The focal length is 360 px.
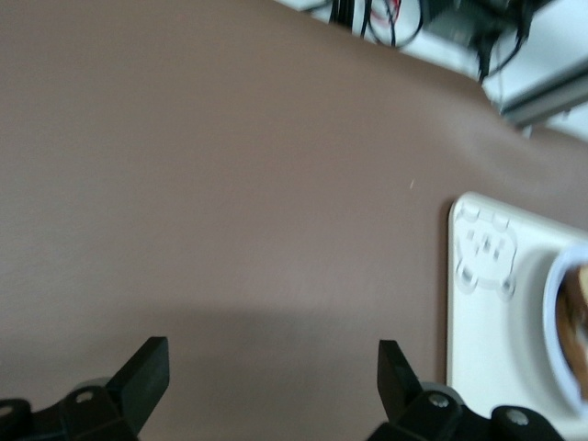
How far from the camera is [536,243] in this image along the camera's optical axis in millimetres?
480

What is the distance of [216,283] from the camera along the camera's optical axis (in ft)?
0.944

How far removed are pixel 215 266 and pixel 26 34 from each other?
222 mm

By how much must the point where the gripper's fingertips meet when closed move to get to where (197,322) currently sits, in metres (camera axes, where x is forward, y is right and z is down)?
(0.111, -0.067, 0.013)

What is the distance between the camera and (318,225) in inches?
13.38

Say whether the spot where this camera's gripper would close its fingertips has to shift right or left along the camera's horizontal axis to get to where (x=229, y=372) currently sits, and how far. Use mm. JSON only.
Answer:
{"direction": "left", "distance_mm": 43}

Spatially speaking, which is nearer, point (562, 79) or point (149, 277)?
point (149, 277)

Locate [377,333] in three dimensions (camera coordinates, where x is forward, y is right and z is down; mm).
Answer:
(346, 78, 106)

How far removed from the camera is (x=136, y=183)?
10.85 inches

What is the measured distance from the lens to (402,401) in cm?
11.7

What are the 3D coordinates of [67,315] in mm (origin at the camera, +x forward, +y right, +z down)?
(240, -156, 62)

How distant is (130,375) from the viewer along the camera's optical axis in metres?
0.117

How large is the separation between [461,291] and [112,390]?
1.249ft

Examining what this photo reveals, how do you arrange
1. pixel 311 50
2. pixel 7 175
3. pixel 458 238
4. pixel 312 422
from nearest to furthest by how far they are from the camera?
pixel 7 175
pixel 312 422
pixel 311 50
pixel 458 238

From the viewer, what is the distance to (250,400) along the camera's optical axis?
282 mm

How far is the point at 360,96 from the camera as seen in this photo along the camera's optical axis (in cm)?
39.3

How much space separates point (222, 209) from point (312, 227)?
0.087m

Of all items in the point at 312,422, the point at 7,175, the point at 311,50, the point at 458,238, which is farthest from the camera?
the point at 458,238

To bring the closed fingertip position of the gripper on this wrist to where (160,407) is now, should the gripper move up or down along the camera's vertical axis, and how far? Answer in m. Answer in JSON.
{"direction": "down", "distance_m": 0.069}

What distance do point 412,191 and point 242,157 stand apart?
0.649 feet

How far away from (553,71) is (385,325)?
0.562m

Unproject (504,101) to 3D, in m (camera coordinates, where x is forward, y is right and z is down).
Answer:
(0.491, 0.289, -0.171)

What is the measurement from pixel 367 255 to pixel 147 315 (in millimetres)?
208

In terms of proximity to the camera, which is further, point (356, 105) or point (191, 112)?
point (356, 105)

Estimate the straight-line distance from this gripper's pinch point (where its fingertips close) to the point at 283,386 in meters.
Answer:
0.150

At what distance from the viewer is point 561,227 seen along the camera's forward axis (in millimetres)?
514
